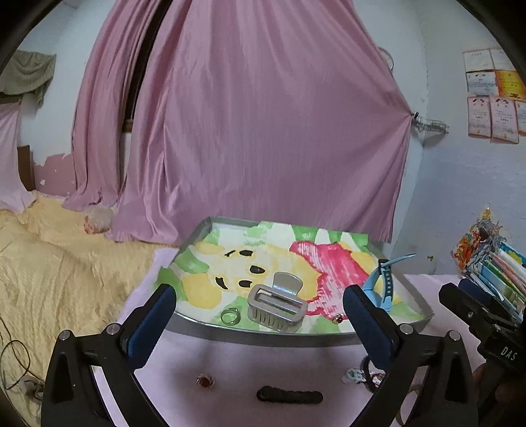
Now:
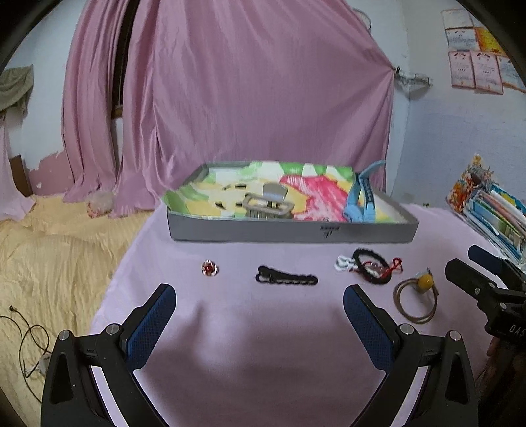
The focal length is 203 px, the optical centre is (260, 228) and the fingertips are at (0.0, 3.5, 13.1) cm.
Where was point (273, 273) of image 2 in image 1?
[276, 392]
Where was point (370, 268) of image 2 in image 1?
[377, 380]
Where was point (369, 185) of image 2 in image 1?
[390, 276]
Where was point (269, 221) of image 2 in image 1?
[279, 334]
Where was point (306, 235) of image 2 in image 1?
[316, 345]
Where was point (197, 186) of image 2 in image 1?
[197, 249]
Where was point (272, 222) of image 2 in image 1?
[282, 335]
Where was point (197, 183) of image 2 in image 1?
[196, 244]
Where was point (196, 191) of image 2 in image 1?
[194, 257]
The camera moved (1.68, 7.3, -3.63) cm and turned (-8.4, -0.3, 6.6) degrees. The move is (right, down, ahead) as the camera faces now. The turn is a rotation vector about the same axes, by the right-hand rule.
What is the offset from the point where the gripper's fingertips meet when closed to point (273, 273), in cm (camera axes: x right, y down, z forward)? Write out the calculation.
Match in image 1: (276, 392)
Lens distortion: too large to triangulate
Depth by eye ≈ 17.9 cm
Right of the camera = (x − centre x) × depth ÷ focal length = (273 − 260) × 17.9 ÷ 203 = 1.1 cm
Down from the camera = (y − centre y) × depth ÷ focal length = (273 − 228) × 17.9 ÷ 203 = 4.0 cm
From the fingertips = (right, down, depth) − fingertips = (1.1, 4.0, 17.9) − (0.0, 3.5, 13.1) = (1.1, 0.5, 4.8) cm
Between the fingers? no
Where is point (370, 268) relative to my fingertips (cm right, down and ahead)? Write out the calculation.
Match in image 1: (377, 380)
Lens distortion: too large to triangulate
Depth by eye ≈ 18.9 cm
Right of the camera ≈ 11.6 cm
Down from the camera ≈ 4.2 cm
From the fingertips = (right, down, depth) − fingertips = (11.6, 4.2, 18.9) − (0.0, 3.5, 13.1) = (11.6, 0.7, 5.8) cm
Between the fingers? no
